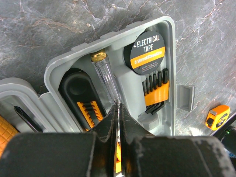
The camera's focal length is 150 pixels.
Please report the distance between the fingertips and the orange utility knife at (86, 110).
3.5 cm
